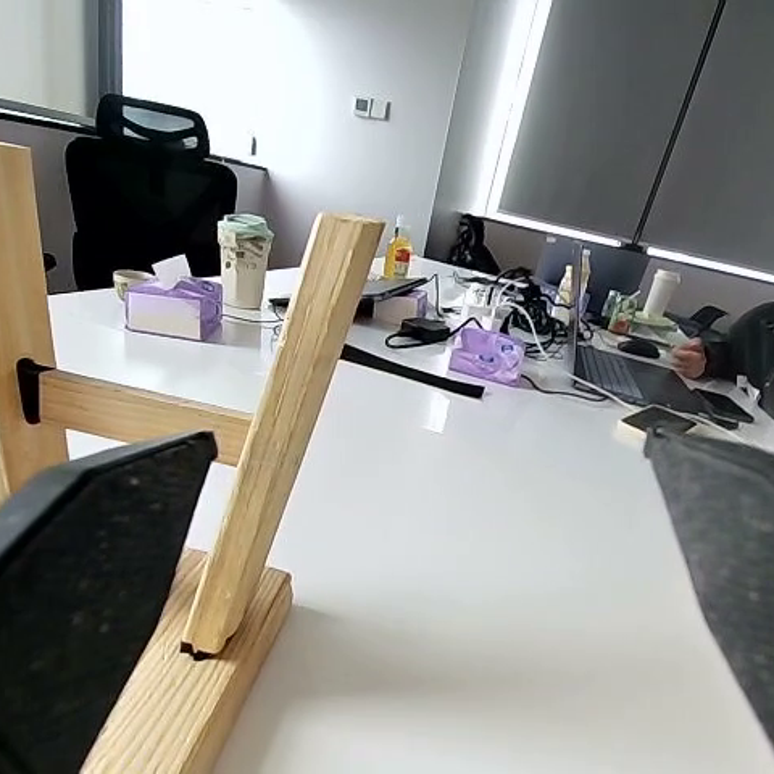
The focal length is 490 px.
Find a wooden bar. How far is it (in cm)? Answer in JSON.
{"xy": [344, 242], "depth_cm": 16.6}
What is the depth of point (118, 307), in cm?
69.1
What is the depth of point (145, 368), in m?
0.537
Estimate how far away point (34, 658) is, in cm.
5.4
